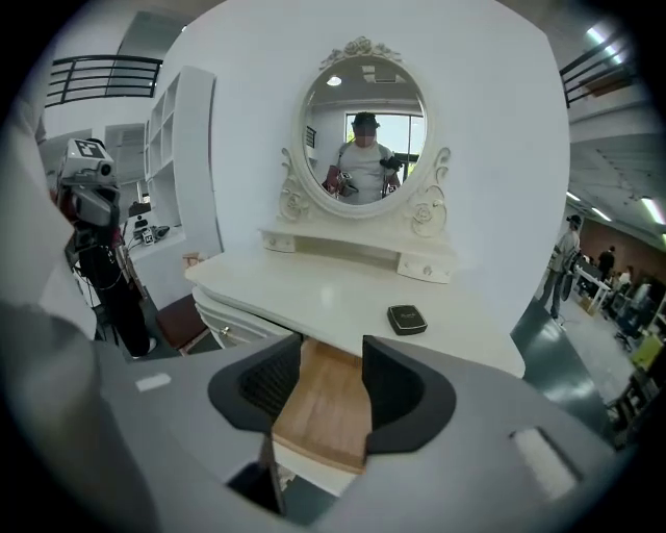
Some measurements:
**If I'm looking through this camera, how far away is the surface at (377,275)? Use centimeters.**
45.6

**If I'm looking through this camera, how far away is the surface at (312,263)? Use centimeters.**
51.3

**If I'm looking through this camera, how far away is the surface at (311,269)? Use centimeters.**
48.1

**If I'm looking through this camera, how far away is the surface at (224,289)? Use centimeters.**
35.2

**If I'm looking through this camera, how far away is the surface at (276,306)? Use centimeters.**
31.9

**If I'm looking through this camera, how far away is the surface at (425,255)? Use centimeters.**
40.6

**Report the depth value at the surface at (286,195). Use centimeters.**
58.5

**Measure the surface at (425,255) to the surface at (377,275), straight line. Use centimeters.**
14.9

